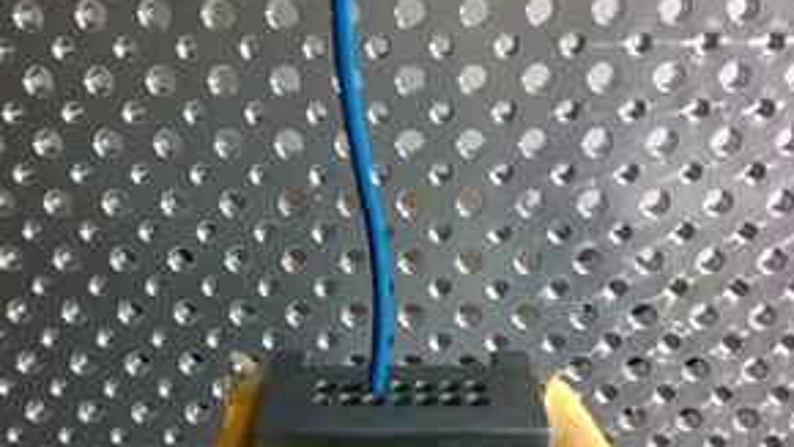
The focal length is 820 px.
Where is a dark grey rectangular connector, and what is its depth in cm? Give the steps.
Location: (442, 437)
Edge pixels: (255, 426), (545, 423)
Size in the image = sqrt((545 - 255)^2 + (426 - 423)^2) = 290 px
True size: about 4.1 cm
Depth = focal length * true size / size in the image = 820 * 4.1 / 290 = 11.6 cm
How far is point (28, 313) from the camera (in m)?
0.30
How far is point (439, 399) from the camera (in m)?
0.12
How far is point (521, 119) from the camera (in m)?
0.27
